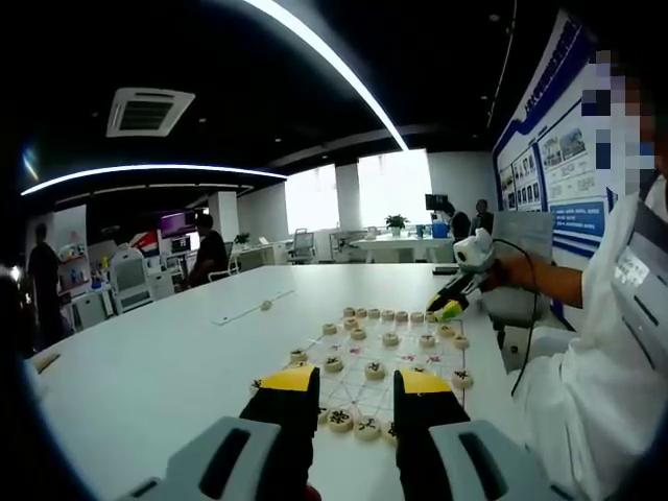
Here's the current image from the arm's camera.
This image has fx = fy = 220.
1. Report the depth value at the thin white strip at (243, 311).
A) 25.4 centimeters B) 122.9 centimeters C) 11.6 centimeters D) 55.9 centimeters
D)
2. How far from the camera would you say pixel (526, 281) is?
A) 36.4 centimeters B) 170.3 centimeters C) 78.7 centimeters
A)
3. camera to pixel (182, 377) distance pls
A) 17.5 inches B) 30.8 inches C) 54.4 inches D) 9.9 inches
D)
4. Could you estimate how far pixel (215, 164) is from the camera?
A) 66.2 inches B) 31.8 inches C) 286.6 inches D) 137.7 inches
D)
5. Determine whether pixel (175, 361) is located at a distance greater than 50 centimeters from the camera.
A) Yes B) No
B)
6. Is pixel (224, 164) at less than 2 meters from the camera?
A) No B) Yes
A)
